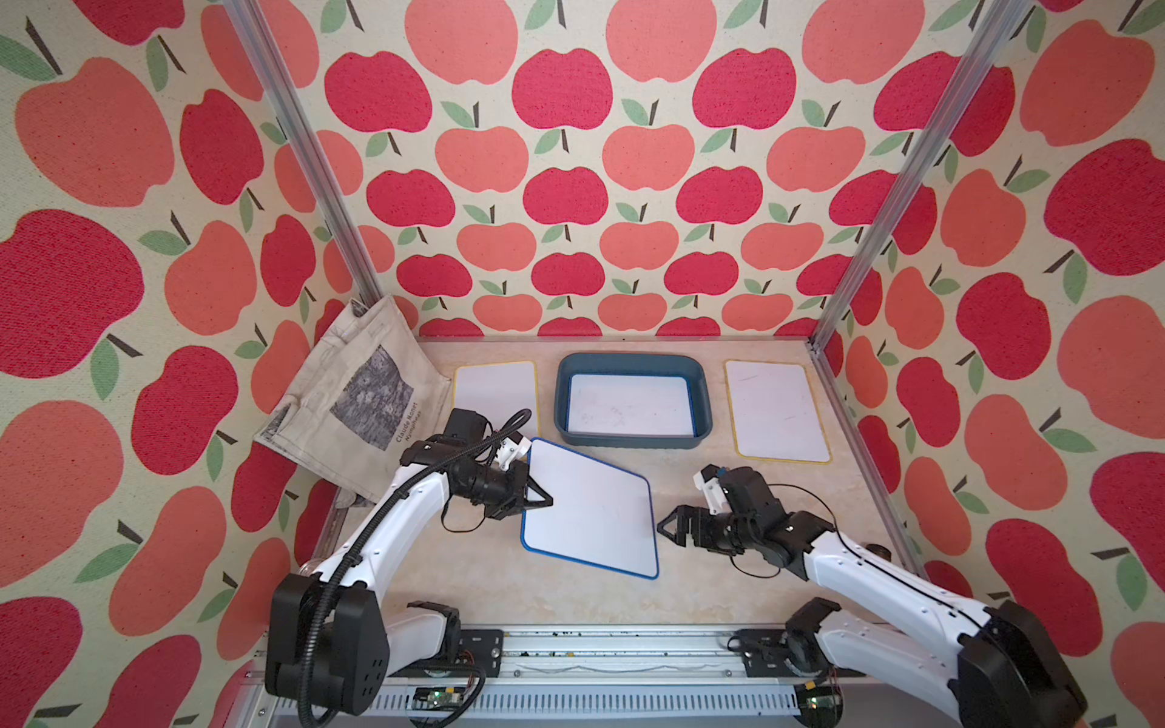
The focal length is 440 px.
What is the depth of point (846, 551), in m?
0.558
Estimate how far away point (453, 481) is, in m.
0.602
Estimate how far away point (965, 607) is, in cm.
45.4
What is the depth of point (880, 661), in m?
0.550
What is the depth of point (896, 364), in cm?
96.0
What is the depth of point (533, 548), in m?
0.710
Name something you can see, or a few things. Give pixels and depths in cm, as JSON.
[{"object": "right yellow framed whiteboard", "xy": [775, 415], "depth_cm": 106.8}, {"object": "dark teal storage box", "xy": [692, 365], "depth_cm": 108.6}]
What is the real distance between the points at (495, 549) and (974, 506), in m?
0.863
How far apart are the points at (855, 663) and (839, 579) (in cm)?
15.0
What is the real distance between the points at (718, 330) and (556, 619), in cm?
86.0
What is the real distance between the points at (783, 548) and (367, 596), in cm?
51.4
